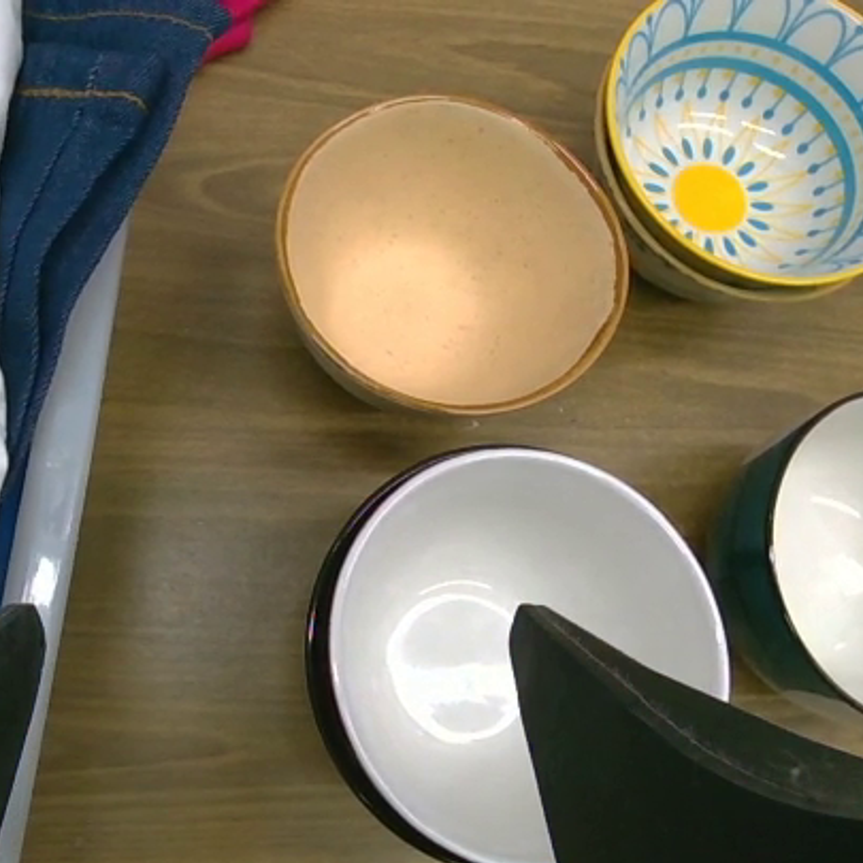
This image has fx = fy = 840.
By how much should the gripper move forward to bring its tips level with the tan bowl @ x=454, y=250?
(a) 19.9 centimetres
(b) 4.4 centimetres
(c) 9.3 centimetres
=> a
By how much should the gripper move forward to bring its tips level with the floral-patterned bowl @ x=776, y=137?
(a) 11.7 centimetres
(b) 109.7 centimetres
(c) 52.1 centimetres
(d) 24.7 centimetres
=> d
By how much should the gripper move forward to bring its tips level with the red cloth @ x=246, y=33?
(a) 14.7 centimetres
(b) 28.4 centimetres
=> b
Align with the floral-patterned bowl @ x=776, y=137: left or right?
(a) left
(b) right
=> b
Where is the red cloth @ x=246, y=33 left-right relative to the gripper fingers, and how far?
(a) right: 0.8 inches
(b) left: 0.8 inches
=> b
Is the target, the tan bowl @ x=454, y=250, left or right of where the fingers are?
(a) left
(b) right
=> b
